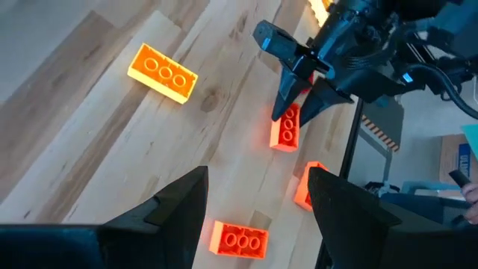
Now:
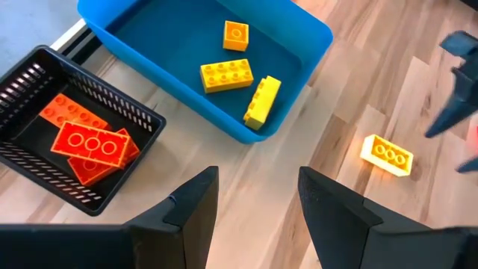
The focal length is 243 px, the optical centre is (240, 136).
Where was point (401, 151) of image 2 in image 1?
[183, 70]
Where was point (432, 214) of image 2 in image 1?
[222, 150]
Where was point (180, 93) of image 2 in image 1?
out of view
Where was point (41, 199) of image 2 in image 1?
out of view
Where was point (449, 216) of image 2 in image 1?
[242, 152]
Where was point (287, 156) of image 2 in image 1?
out of view
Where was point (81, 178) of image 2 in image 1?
out of view
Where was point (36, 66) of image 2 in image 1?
out of view
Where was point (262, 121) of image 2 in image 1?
out of view
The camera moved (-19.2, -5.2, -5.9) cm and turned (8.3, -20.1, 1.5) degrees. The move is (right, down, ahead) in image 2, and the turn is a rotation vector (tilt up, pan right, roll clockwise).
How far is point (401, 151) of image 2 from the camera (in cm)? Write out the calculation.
Same point in image 1: (183, 70)
Lens distortion: small
With the camera's turn undone = (183, 70) rotated by (-8.3, 20.1, -1.5) degrees = (269, 108)
Disparity in x = 269 - 401 = -132 px
Pixels from centre = 269 - 240 = 29 px
Depth = (focal length × move right - pixels from centre × move ahead) / disparity = (243 × (-19.2) - 29 × (-5.9)) / (-132) = (-4665.6 - (-171.1)) / (-132) = -4494.5 / (-132) = 34.0 cm
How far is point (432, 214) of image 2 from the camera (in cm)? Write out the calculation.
Same point in image 1: (222, 150)
Lens distortion: small
With the camera's turn undone = (222, 150) rotated by (-8.3, 20.1, -1.5) degrees = (311, 187)
Disparity in x = 311 - 432 = -121 px
Pixels from centre = 311 - 240 = 71 px
Depth = (focal length × move right - pixels from centre × move ahead) / disparity = (243 × (-19.2) - 71 × (-5.9)) / (-121) = (-4665.6 - (-418.9)) / (-121) = -4246.7 / (-121) = 35.1 cm
